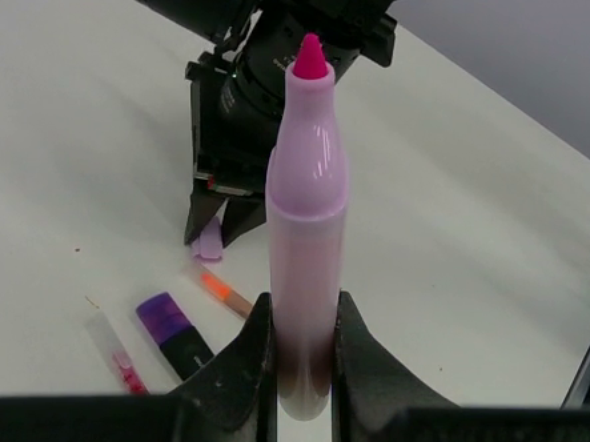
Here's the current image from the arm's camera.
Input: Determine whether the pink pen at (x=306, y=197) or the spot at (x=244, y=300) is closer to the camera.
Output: The pink pen at (x=306, y=197) is in front.
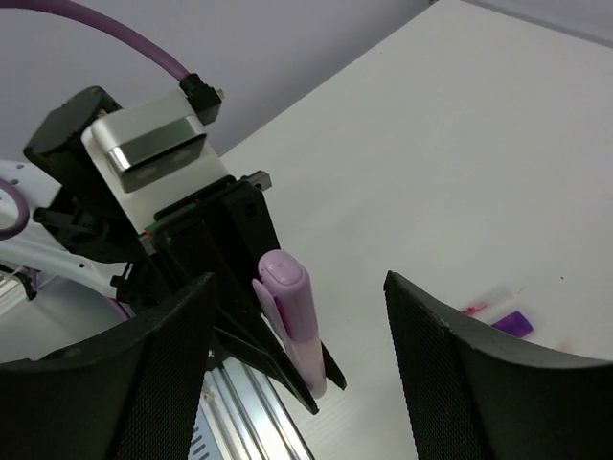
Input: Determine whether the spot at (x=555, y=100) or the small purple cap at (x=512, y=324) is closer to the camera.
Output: The small purple cap at (x=512, y=324) is in front.
